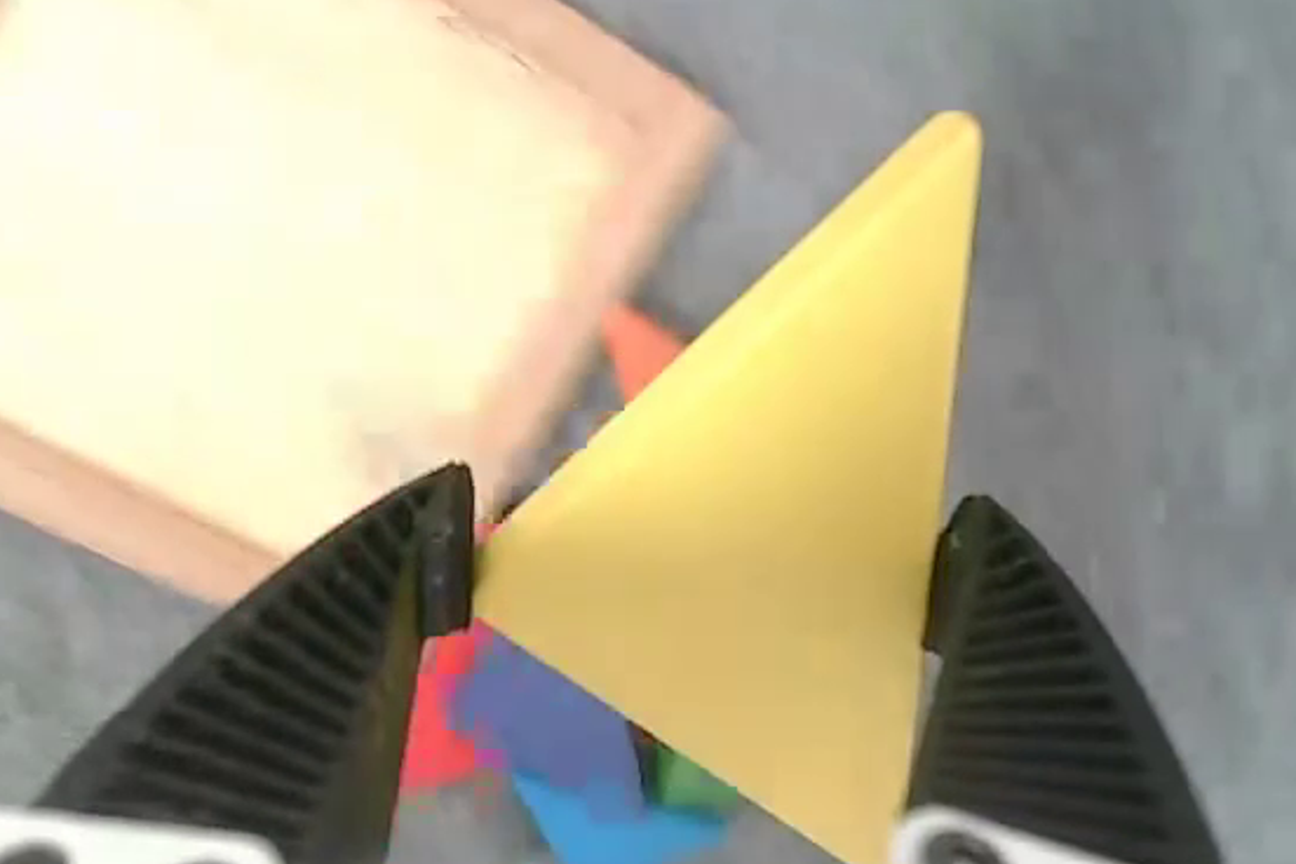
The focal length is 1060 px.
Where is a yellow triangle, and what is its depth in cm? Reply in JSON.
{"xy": [719, 569], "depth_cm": 11.4}
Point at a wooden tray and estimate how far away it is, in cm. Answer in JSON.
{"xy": [228, 205], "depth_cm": 18.4}
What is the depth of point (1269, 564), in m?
0.237
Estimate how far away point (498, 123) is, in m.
0.182
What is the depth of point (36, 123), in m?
0.176
